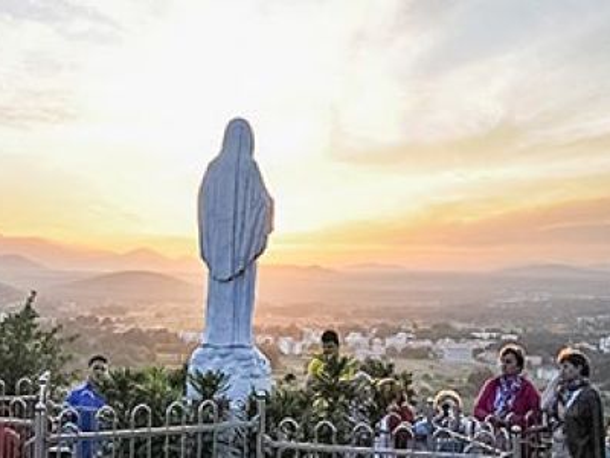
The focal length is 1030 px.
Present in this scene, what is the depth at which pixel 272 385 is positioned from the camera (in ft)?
35.3

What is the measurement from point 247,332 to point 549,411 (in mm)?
3887

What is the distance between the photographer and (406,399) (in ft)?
33.8

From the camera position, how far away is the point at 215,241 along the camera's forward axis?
11.3 metres

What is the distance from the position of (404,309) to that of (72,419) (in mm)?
14361

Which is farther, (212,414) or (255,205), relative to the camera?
(255,205)

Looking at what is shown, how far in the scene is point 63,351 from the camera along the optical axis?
48.7 ft

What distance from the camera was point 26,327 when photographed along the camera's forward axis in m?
14.3

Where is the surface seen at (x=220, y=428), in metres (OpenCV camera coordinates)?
(-0.63, 1.48, 7.60)

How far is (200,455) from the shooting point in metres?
7.90

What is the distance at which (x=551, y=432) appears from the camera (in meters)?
7.86

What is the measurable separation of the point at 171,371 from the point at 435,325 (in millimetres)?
8425

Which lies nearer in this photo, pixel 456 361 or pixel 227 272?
pixel 227 272

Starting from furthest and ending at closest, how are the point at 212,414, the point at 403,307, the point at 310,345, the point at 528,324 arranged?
the point at 403,307, the point at 528,324, the point at 310,345, the point at 212,414

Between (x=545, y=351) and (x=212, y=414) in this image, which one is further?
(x=545, y=351)

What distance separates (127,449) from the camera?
8.25 m

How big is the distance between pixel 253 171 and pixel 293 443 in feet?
15.8

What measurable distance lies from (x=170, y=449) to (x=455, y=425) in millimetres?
2322

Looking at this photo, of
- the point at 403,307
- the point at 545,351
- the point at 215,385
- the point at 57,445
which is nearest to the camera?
the point at 57,445

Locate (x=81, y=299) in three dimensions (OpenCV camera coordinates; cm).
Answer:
(-513, 163, 2328)

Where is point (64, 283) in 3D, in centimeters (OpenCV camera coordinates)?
(-592, 134, 2493)

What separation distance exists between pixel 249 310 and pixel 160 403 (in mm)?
1889

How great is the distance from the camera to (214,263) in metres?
11.3
